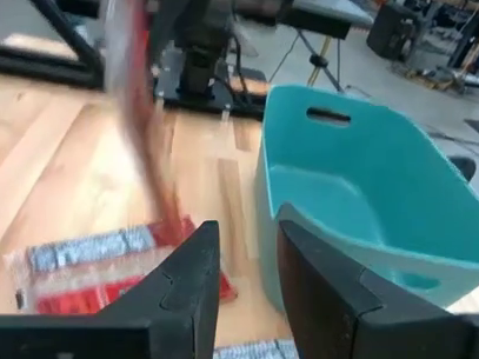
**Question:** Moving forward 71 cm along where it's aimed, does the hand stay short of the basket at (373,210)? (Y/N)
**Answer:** N

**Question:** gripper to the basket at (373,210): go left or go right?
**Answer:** right

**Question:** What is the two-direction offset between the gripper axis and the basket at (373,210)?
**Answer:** 18.9 cm right / 16.2 cm down

